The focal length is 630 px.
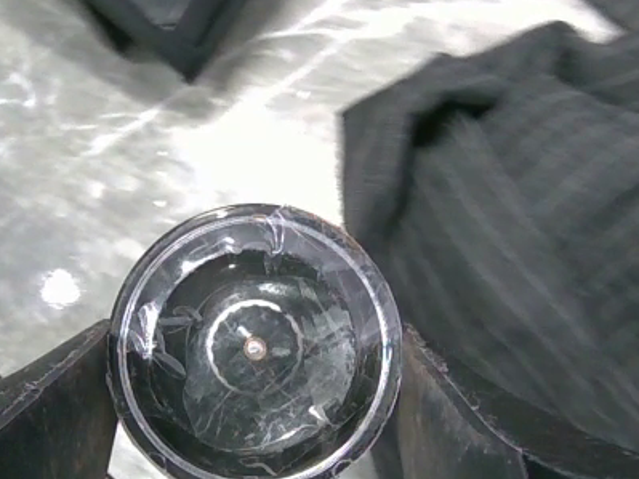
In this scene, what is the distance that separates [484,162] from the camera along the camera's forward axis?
0.820ft

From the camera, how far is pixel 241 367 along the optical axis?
13.0 centimetres

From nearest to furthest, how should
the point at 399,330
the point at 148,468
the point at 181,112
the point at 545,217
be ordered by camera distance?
the point at 399,330, the point at 545,217, the point at 148,468, the point at 181,112

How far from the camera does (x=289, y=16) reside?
32.7 centimetres

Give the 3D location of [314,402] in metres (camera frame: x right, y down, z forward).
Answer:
(-0.001, 0.034, 0.129)

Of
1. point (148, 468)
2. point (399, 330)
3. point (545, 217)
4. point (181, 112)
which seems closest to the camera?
point (399, 330)

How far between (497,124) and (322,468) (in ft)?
0.58

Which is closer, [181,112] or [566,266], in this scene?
[566,266]

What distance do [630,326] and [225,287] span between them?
0.629 feet

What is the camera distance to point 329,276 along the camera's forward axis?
13.3 centimetres

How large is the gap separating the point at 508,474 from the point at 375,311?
6.4cm

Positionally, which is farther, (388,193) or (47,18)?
(47,18)

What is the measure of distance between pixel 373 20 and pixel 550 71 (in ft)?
0.31

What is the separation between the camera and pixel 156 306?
0.427 feet

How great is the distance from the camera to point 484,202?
9.72 inches

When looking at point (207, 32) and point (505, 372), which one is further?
point (207, 32)

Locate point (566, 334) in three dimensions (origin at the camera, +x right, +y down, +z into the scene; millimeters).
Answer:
(95, 37, 248)

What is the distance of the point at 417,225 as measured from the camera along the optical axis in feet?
0.88

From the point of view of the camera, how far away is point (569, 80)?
0.27 meters

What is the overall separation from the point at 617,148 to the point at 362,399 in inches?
6.34

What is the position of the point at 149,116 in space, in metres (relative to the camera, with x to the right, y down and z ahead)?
(-0.088, -0.064, 0.322)

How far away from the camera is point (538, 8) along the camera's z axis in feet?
1.04

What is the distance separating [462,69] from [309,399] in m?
0.18
